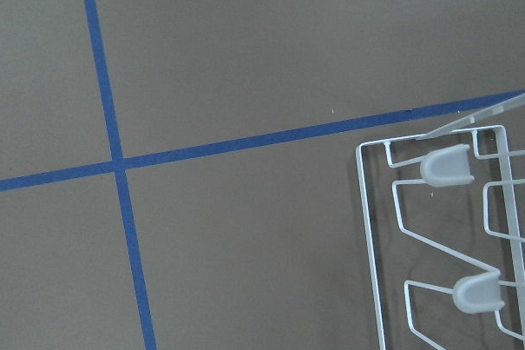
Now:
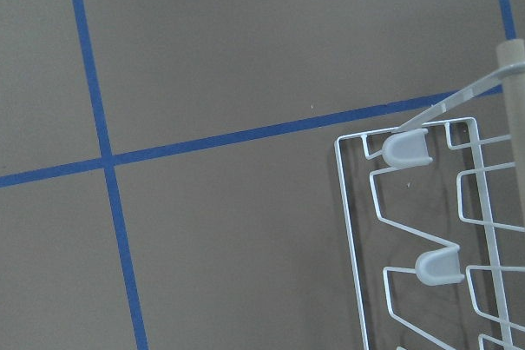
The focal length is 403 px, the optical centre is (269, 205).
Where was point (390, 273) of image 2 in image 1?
[411, 287]
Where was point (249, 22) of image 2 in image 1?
[268, 20]
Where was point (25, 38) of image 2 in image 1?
[34, 34]
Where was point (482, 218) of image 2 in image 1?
[508, 231]
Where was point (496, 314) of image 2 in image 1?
[520, 331]
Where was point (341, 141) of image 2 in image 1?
[363, 147]
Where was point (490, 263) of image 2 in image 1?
[515, 279]
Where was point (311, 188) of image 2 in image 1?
[330, 196]
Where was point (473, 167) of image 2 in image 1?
[500, 178]
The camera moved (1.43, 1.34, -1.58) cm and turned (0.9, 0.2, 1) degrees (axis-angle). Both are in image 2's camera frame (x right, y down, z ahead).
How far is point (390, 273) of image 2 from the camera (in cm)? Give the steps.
Match in image 1: (411, 287)
Lens distortion: small
Corrected for the turn = (411, 287) rotated by (-0.9, -0.2, -1) degrees = (411, 291)
Parallax in x = 411 - 390 = 21 px
Pixels from centre = 411 - 269 = 142 px
Depth = (focal length × move right - pixels from centre × move ahead) / parallax = (403 × 1.43 - 142 × (-1.58)) / 21 = (576.29 - (-224.36)) / 21 = 800.65 / 21 = 38.1 cm
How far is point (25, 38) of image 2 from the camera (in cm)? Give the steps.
Match in image 1: (34, 34)
Lens distortion: small
Corrected for the turn = (34, 34) rotated by (-0.9, -0.2, -1) degrees = (31, 45)
Parallax in y = 45 - 38 = 7 px, too small to triangulate
Depth ≈ 38.4 cm
